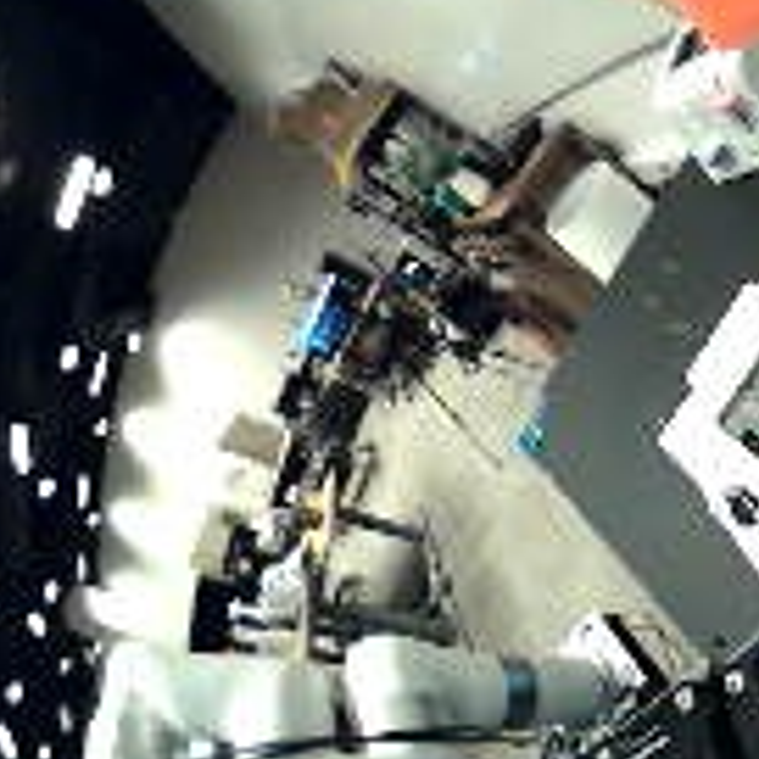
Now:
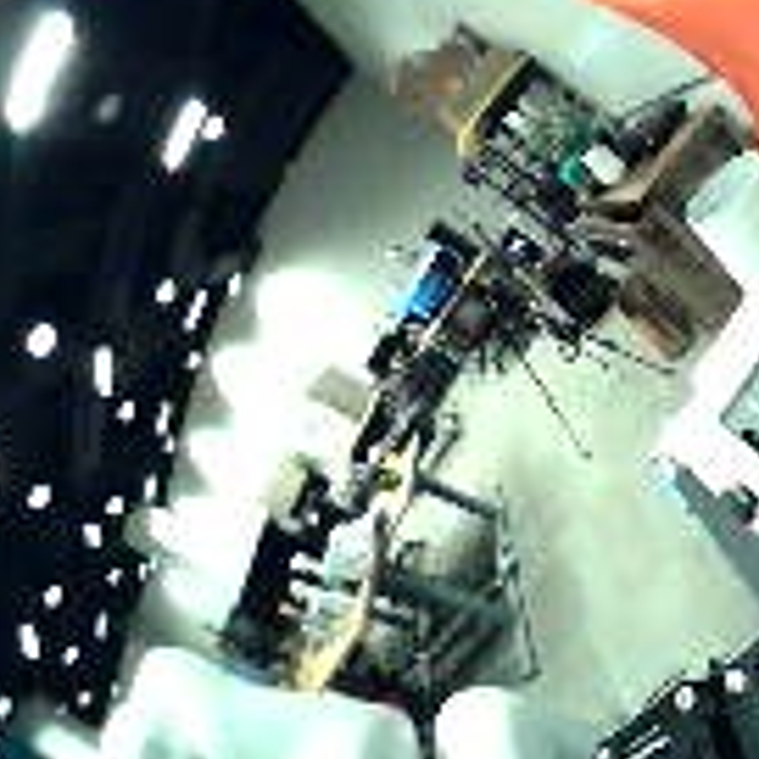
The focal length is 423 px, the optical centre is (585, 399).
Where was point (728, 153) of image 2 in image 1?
[581, 163]
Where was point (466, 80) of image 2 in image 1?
[341, 115]
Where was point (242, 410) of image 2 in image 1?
[158, 472]
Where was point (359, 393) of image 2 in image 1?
[271, 437]
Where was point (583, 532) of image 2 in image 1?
[504, 544]
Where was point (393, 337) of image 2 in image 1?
[298, 376]
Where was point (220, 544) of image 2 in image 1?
[158, 610]
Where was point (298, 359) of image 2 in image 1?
[206, 413]
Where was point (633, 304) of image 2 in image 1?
[517, 313]
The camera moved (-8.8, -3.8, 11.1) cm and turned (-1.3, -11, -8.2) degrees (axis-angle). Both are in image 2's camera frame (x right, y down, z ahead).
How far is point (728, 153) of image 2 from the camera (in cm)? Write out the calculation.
Match in image 1: (581, 163)
Lens distortion: too large to triangulate
Depth ≈ 116.4 cm
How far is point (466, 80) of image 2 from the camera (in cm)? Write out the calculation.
Match in image 1: (341, 115)
Lens distortion: too large to triangulate
Depth ≈ 165.7 cm
